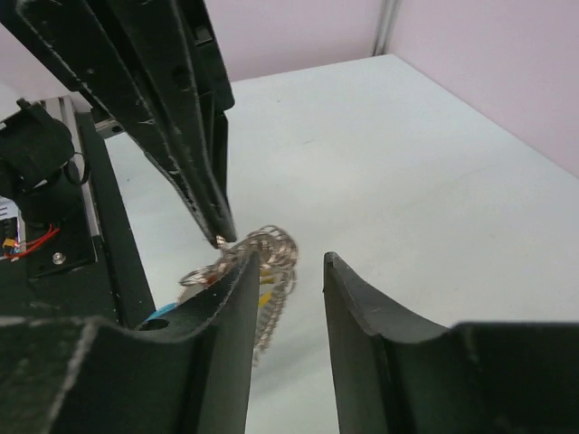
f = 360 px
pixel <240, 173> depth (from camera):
55.1 centimeters
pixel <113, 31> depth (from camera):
13.3 centimeters
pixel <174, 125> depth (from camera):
15.5 centimeters
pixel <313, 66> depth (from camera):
86.5 centimeters
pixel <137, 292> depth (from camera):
40.5 centimeters
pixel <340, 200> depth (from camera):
52.9 centimeters
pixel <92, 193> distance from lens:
50.4 centimeters
